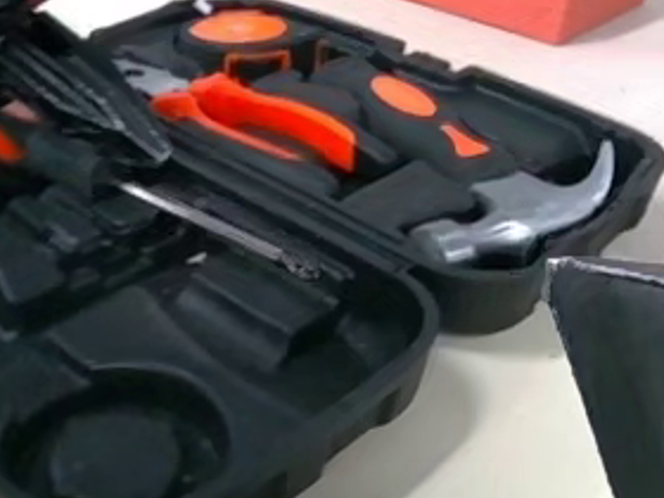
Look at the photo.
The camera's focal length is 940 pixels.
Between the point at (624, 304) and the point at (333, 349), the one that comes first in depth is the point at (624, 304).
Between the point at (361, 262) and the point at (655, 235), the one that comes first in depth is the point at (361, 262).
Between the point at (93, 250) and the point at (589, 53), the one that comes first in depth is the point at (93, 250).
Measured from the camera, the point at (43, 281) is 28.5 centimetres away.
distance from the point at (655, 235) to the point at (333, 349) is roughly 15.7 centimetres
